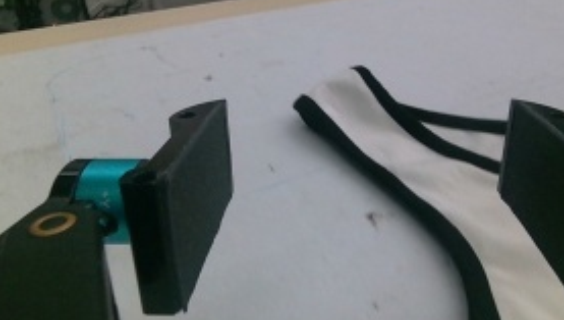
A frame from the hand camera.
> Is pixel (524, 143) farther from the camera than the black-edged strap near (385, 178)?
no
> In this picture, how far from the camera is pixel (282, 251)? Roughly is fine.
about 189 mm
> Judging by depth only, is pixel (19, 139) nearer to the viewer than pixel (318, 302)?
no
